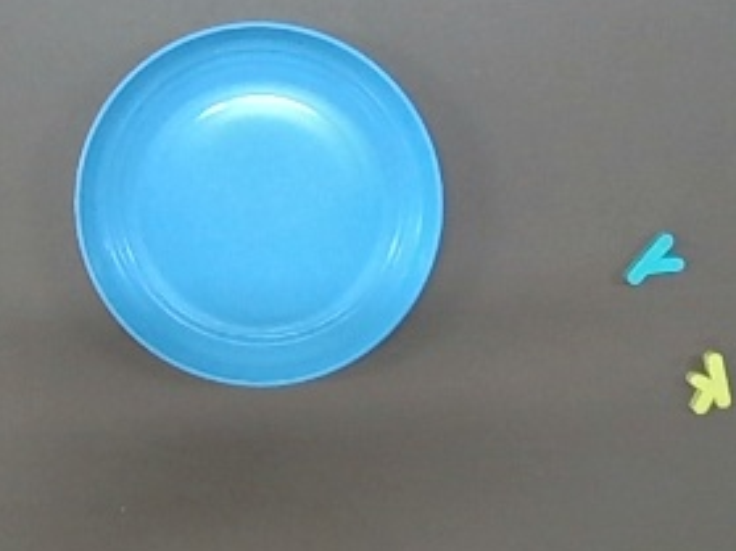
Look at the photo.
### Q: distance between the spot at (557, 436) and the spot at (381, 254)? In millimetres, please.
approx. 153 millimetres

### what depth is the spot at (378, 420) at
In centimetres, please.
approx. 59.9 centimetres

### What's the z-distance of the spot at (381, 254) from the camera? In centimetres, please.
approx. 56.9 centimetres

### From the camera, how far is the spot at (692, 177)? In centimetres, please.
approx. 58.9 centimetres

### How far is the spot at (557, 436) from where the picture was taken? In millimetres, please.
approx. 610 millimetres

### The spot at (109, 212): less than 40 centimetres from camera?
no

